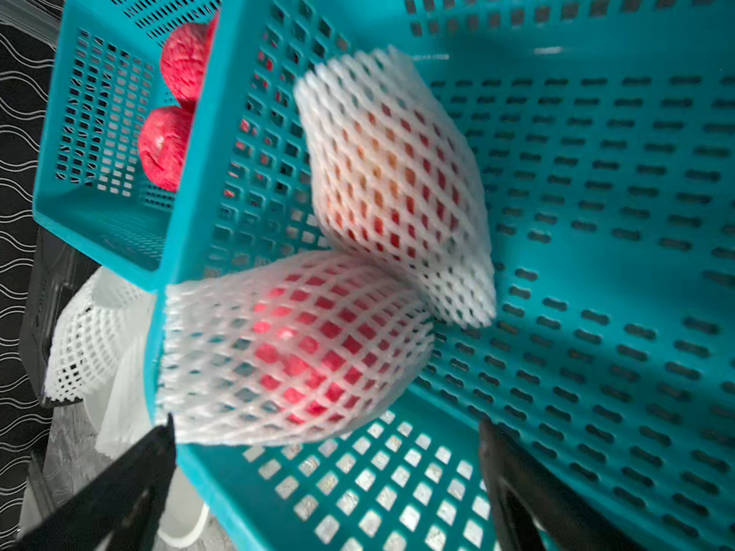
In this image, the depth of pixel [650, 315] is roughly 14.5 cm.
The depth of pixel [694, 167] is 14.2 cm.
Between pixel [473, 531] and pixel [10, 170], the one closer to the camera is pixel [473, 531].
